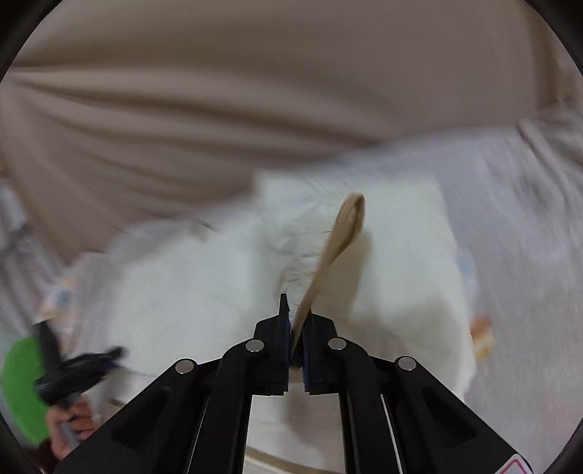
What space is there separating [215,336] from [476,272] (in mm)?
276

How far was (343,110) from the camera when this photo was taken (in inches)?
9.69

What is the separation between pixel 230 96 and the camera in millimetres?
226

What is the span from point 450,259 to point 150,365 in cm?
38.2

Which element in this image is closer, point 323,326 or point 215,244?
point 323,326

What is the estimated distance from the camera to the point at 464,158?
0.709 ft

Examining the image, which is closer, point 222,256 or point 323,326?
point 323,326

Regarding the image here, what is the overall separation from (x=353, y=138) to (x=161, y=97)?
0.896 feet

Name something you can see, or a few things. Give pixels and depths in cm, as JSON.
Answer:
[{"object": "jacket", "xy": [204, 292], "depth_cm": 26.8}]

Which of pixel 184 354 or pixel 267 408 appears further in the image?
pixel 184 354

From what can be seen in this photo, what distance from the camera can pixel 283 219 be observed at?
25.8 cm

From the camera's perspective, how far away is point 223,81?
207mm

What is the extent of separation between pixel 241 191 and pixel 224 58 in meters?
0.226

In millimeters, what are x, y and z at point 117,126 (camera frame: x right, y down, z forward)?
(-268, -187, 233)

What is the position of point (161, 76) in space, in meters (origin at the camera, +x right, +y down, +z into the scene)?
(-0.161, -0.213, 0.184)

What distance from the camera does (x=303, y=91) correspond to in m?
0.225

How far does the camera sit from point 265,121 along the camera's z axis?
0.859 ft

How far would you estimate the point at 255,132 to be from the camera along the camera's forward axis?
0.910 feet
